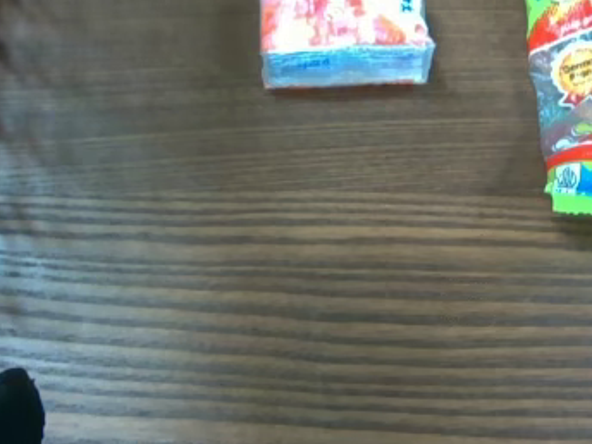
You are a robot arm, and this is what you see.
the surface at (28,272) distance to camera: 22.4 cm.
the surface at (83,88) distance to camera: 25.9 cm.
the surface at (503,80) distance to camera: 25.7 cm.
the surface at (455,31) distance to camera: 27.0 cm.
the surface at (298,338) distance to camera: 21.1 cm.
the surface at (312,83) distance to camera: 25.2 cm.
